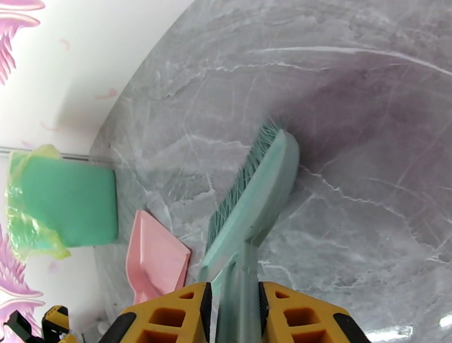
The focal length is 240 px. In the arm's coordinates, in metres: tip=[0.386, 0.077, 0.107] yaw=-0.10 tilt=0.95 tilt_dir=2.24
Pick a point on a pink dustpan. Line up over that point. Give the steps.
Pink dustpan: at (157, 260)
Spot straight below the gripper: (327, 251)
Offset right in the image ≈ -0.258 m
Offset up in the image ≈ -0.047 m
Image right, in the arm's axes = (cos(yaw), sin(yaw)) = (cos(-0.10), sin(-0.10)) = (0.995, -0.100)
Image up, in the arm's axes = (-sin(yaw), cos(yaw)) = (0.100, 0.995)
Move = offset right × image right + offset up × image up = -0.258 × (0.995, -0.100) + (-0.047) × (0.100, 0.995) = (-0.261, -0.021) m
Goal = tip + move = (0.386, 0.077) + (-0.261, -0.021) = (0.125, 0.056) m
Distance to move = √((-0.261)² + (-0.021)²) = 0.262 m
Lined up before the move (within 0.02 m)? 0.262 ≥ 0.02, so no
